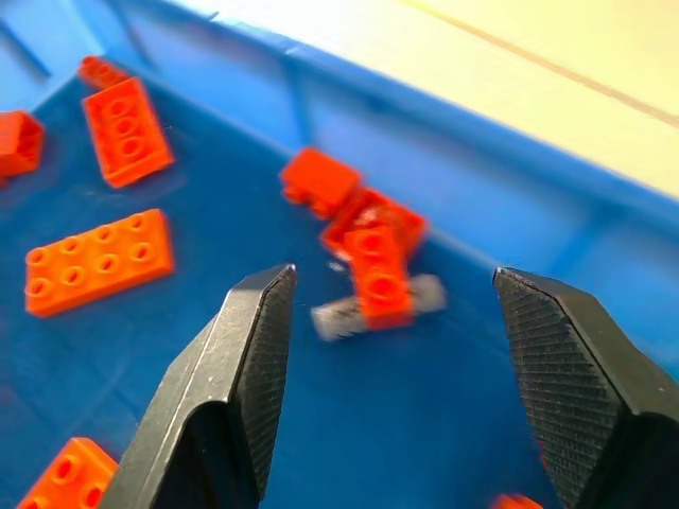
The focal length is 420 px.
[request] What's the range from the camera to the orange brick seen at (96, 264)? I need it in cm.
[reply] Roughly 17.7 cm from the viewpoint.
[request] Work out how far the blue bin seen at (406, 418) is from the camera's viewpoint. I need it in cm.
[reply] I'd say 14.3 cm.
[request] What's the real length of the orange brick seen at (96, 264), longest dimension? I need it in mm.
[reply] 62 mm.
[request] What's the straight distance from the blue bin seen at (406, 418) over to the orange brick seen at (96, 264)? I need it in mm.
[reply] Straight line: 141 mm.
